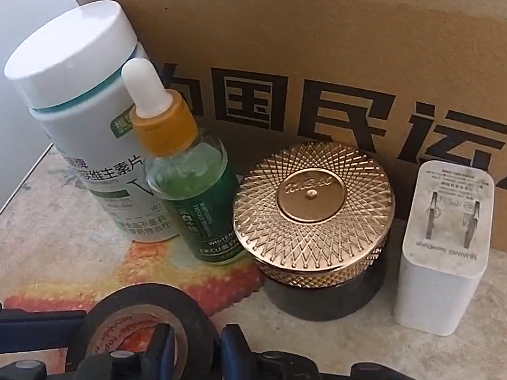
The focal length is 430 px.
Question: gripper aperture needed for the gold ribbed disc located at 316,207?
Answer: 5.5 cm

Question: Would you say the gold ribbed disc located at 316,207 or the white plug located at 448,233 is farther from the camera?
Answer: The gold ribbed disc

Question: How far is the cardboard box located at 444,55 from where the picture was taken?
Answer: 9.9 cm

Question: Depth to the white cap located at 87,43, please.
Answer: 13.2 cm

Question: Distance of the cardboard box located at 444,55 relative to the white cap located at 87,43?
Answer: 11.1 cm

